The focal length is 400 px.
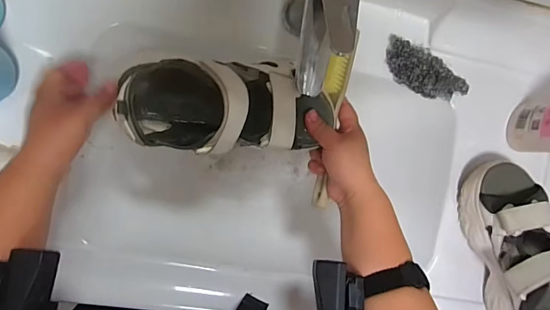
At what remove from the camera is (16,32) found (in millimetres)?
471

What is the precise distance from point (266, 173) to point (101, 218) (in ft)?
0.785

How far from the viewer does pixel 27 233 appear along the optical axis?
346 mm

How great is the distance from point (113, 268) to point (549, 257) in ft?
1.757

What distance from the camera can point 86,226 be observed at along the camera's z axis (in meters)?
0.505

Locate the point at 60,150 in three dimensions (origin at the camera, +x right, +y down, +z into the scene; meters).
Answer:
(-0.196, -0.004, 0.369)

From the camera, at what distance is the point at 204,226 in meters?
0.586

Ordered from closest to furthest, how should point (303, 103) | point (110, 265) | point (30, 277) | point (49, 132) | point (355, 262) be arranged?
1. point (30, 277)
2. point (49, 132)
3. point (355, 262)
4. point (303, 103)
5. point (110, 265)

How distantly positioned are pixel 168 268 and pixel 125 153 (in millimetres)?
169

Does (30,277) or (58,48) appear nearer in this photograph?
(30,277)

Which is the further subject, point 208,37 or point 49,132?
point 208,37

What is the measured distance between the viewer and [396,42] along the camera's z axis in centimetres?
52.9

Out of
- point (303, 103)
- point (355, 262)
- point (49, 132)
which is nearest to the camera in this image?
point (49, 132)

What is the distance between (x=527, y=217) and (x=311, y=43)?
0.347 metres

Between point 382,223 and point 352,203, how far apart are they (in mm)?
38

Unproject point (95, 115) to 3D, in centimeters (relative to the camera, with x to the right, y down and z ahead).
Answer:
(-17.4, -3.9, 39.2)

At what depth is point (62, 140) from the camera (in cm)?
37.1

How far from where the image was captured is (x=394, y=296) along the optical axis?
38.2 cm

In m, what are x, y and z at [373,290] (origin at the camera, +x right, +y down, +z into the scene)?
(0.096, 0.132, 0.391)

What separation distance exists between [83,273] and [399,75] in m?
0.475

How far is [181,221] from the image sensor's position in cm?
57.6

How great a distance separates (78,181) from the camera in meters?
0.498

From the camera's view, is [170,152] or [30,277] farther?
[170,152]
